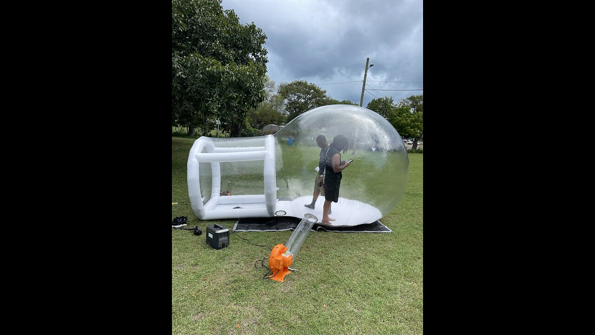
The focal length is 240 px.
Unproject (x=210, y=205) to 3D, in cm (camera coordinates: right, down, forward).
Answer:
(-167, 73, 468)

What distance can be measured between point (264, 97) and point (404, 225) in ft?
20.4

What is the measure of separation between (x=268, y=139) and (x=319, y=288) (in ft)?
8.15

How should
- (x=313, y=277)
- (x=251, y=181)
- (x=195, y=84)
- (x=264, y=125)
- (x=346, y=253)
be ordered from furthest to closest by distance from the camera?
(x=264, y=125) → (x=195, y=84) → (x=251, y=181) → (x=346, y=253) → (x=313, y=277)

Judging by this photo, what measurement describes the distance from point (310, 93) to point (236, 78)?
99.9ft

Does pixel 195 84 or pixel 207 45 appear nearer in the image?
pixel 195 84

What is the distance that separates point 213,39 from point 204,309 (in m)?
9.08

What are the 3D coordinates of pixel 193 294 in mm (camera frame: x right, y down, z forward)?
(-1087, 1324, 2547)

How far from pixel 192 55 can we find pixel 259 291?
262 inches

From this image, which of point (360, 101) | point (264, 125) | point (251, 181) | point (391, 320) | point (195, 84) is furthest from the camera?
point (264, 125)

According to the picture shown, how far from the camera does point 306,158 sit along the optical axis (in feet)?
12.4

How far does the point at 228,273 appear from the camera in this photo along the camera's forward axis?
2.94 meters

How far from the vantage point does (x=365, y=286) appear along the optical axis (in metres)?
2.77

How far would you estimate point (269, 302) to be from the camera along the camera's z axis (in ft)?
8.11

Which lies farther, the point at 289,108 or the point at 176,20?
the point at 289,108

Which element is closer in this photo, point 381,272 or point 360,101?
point 381,272

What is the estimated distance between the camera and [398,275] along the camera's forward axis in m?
3.01

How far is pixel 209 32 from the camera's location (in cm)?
863

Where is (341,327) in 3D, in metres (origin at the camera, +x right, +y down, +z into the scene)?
(0.39, 1.43, 2.19)

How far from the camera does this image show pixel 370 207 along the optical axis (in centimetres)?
400

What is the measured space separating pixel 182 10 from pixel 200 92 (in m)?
3.47

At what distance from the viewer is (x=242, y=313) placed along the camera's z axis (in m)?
2.32

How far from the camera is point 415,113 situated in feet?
95.8
